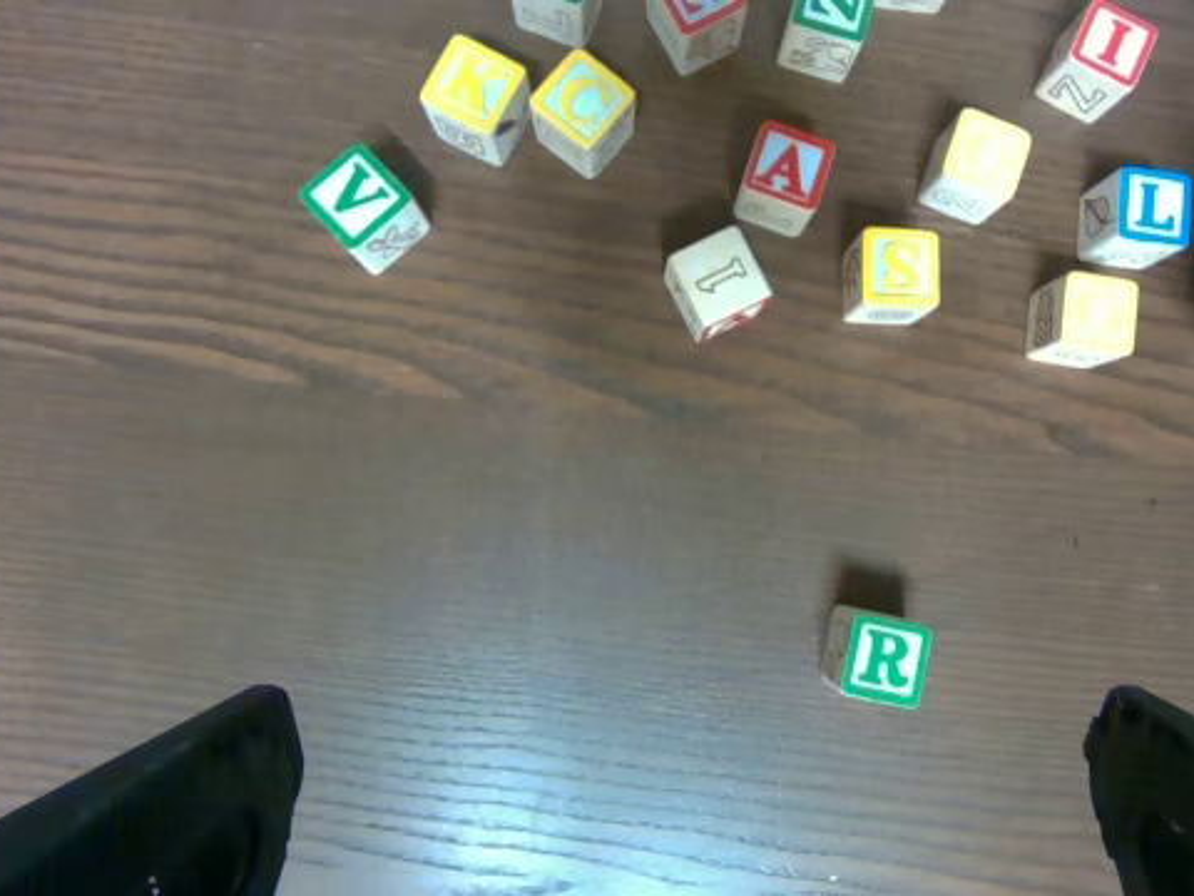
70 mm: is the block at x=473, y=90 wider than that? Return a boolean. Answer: false
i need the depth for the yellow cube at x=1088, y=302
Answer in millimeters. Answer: 311 mm
